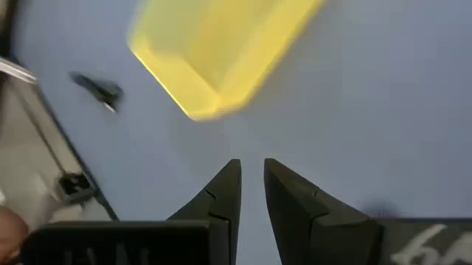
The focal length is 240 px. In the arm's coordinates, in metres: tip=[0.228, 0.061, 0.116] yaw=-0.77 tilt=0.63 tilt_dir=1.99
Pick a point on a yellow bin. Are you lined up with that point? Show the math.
Yellow bin: at (214, 51)
Spot straight below the gripper: (326, 137)
Gap right in the picture ≈ -0.119 m
Gap up in the picture ≈ 0.084 m
Picture right, in the arm's axes = (cos(yaw), sin(yaw)) = (cos(-0.77), sin(-0.77)) = (0.718, -0.696)
Picture up, in the arm's axes = (-sin(yaw), cos(yaw)) = (0.696, 0.718)
Move = gap right × picture right + gap up × picture up = -0.119 × (0.718, -0.696) + 0.084 × (0.696, 0.718) = (-0.027, 0.143) m
Target = tip + move = (0.228, 0.061) + (-0.027, 0.143) = (0.201, 0.204) m
Length of the move = √((-0.027)² + 0.143²) = 0.146 m
Lined up (within 0.02 m)? 0.146 ≥ 0.02, so no
